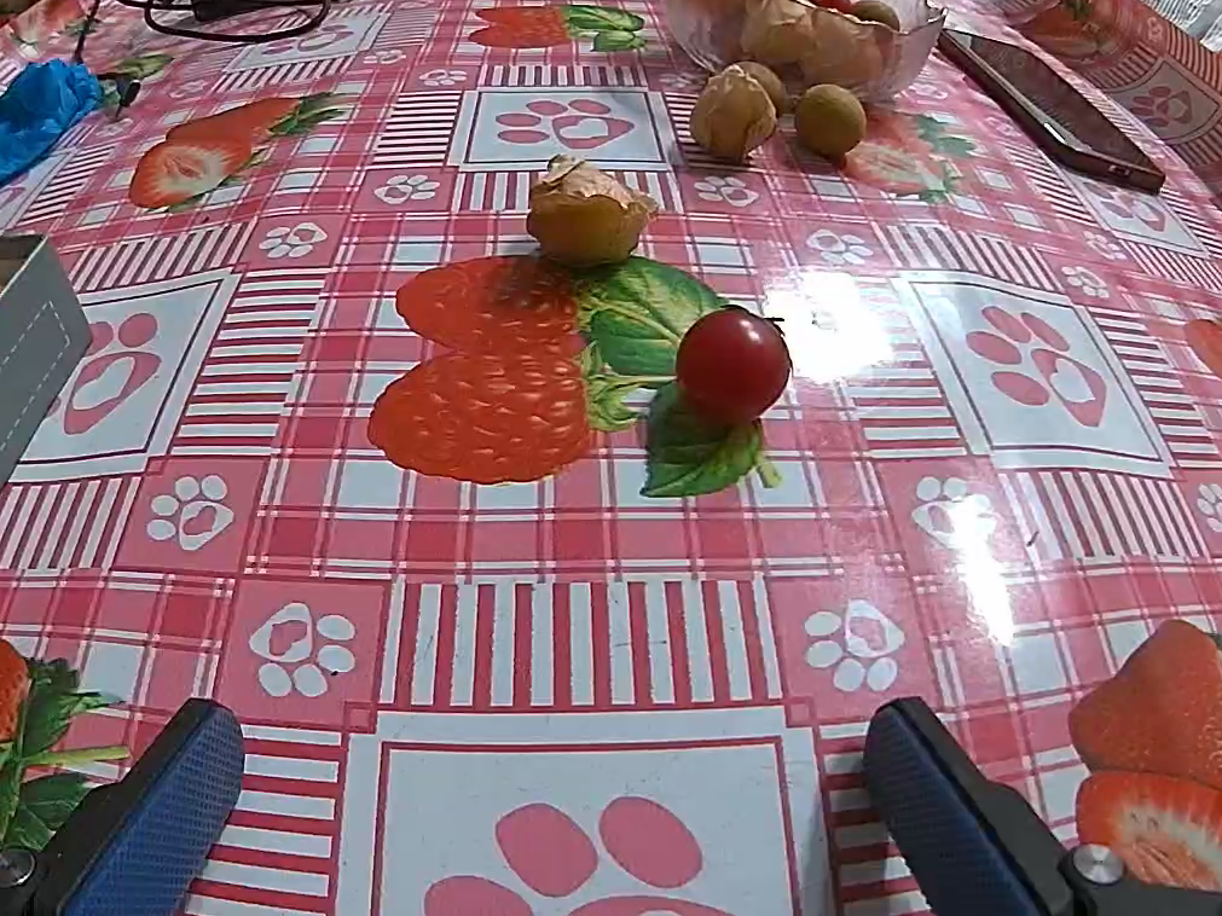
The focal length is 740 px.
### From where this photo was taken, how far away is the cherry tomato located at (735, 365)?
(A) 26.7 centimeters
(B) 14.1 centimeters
(B) 14.1 centimeters

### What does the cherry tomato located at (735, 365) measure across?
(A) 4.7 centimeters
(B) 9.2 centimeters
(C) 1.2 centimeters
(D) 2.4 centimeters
(D) 2.4 centimeters

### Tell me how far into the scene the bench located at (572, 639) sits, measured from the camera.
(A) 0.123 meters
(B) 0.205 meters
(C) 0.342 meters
(A) 0.123 meters

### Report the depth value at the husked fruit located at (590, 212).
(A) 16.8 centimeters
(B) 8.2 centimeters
(A) 16.8 centimeters

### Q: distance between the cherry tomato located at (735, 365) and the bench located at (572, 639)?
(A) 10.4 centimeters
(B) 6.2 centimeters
(B) 6.2 centimeters

